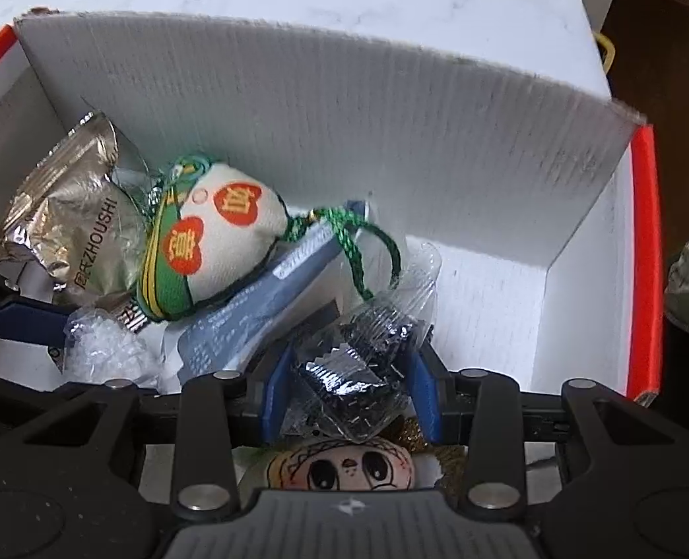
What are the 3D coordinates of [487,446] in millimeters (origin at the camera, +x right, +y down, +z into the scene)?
(22, 26, 72)

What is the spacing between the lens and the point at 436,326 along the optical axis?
223mm

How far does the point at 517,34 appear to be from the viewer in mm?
318

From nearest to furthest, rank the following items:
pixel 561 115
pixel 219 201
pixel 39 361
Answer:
pixel 561 115, pixel 219 201, pixel 39 361

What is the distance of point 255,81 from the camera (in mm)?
181

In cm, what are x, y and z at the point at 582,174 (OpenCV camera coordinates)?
(9.0, -3.8, 16.9)

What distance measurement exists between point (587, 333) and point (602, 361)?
2.4 centimetres

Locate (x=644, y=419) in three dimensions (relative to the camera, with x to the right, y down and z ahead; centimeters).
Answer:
(5.2, 2.6, 7.3)

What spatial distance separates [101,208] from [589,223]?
214 millimetres

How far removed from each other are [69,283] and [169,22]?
11.8 cm

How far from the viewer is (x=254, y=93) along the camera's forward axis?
0.615ft

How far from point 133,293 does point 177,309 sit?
36mm

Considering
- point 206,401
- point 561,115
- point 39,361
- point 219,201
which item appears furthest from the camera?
point 39,361

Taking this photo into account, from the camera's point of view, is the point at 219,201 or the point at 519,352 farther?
the point at 519,352

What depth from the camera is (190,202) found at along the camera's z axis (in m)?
0.194

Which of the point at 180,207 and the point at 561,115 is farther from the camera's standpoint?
the point at 180,207

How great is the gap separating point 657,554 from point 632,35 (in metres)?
2.015

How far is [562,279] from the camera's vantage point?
20.4cm

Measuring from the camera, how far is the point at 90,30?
174mm

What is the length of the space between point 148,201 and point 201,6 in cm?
21.1

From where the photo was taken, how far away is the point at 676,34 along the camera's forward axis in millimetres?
1500

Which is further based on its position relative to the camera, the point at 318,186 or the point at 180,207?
the point at 318,186

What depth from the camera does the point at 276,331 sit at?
158mm
